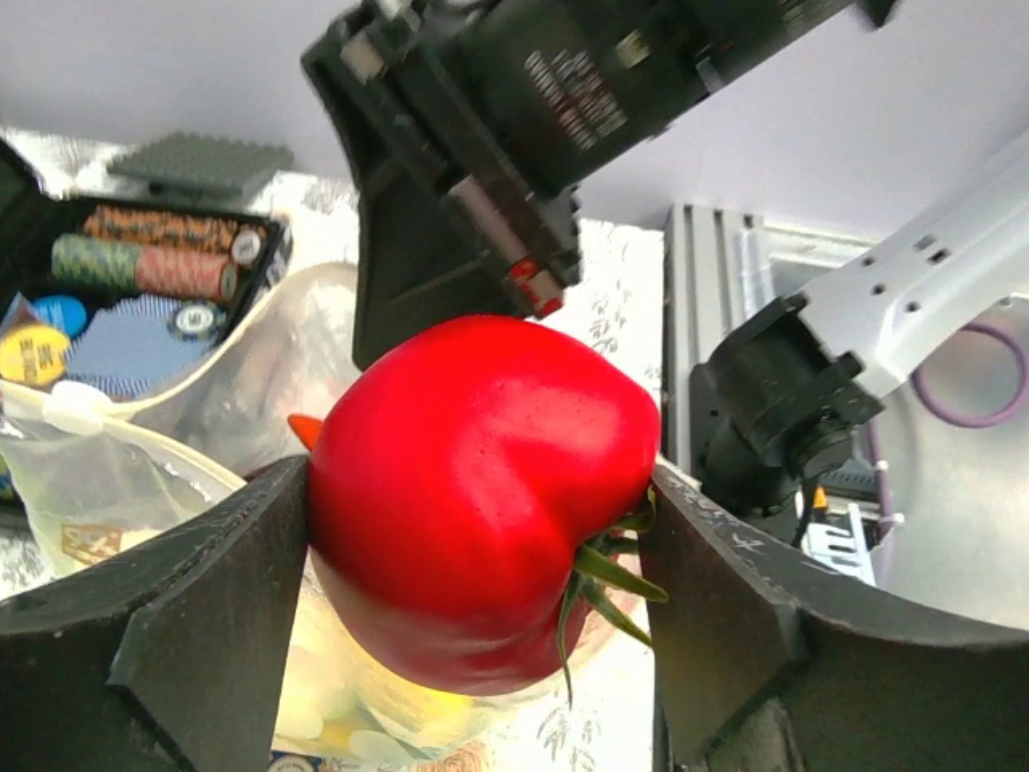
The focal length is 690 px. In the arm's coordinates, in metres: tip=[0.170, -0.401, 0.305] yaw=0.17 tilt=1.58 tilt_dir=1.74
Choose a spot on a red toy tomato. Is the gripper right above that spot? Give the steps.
Red toy tomato: at (486, 443)
Spot straight below the gripper: (472, 480)
Offset right in the image: about 0.001 m
Offset up in the image: about -0.009 m (measured in the arm's xy plane; from this camera angle, the point appears above the landing spot)
Image right, in the arm's axes = (cos(yaw), sin(yaw)) = (cos(0.17), sin(0.17)) = (0.986, 0.169)
Image up, in the arm's axes = (-sin(yaw), cos(yaw)) = (-0.169, 0.986)
Move = offset right * image right + offset up * image up = 0.001 * (0.986, 0.169) + (-0.009) * (-0.169, 0.986) = (0.003, -0.009) m
Target = tip + move = (0.170, -0.401) + (0.003, -0.009) = (0.173, -0.410) m
Length of the move = sqrt(0.003^2 + (-0.009)^2) = 0.009 m
Lined up (within 0.02 m)? 0.009 < 0.02, so yes
